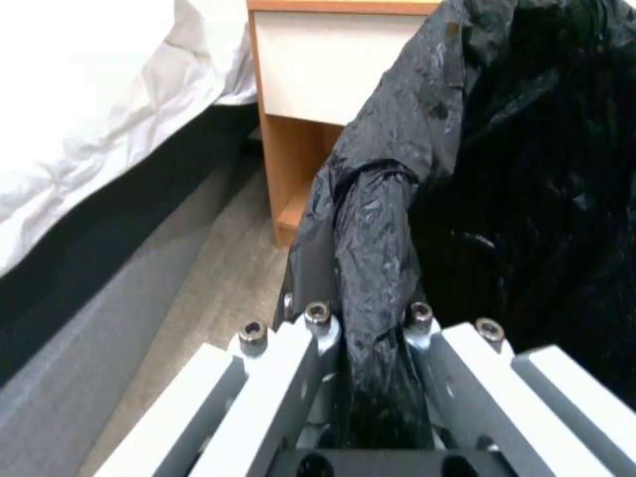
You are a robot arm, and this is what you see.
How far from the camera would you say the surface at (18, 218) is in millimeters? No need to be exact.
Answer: 350 mm.
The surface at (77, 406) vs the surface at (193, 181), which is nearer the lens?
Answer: The surface at (77, 406).
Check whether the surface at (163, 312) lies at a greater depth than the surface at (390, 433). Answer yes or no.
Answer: Yes.
